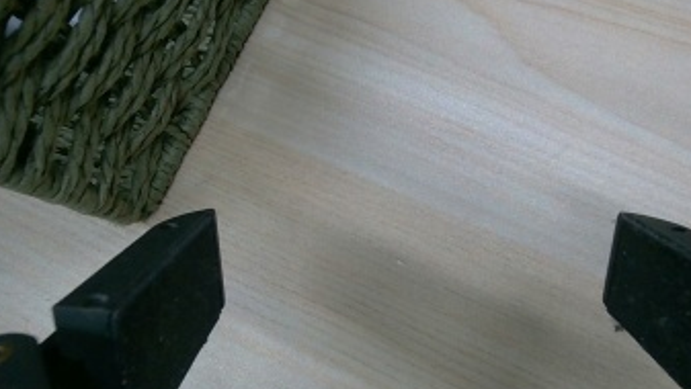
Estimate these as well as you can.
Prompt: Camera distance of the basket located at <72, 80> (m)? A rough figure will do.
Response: 0.10 meters

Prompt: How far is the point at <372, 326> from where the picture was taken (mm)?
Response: 124 millimeters

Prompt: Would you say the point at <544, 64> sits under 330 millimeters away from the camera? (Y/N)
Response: Y

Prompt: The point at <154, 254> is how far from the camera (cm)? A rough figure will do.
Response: 8 centimeters

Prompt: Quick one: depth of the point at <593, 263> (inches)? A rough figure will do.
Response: 5 inches

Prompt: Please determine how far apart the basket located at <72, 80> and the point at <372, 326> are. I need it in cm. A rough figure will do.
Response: 9 centimeters

